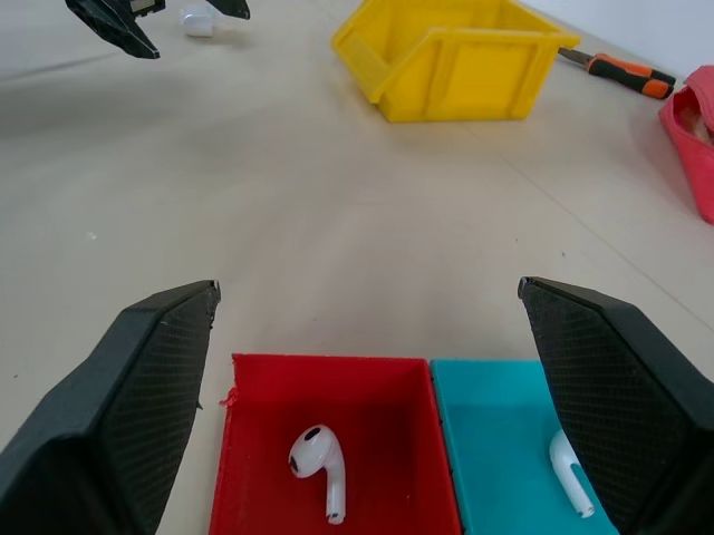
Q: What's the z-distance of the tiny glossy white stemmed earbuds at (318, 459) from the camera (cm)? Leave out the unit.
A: 17.0
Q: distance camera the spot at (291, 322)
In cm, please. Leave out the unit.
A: 23.4
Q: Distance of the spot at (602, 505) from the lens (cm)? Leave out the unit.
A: 7.2
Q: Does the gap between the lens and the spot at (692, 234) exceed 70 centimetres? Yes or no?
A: No
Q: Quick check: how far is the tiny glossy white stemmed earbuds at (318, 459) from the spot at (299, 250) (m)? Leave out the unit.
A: 0.136
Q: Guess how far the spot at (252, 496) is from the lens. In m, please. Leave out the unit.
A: 0.169
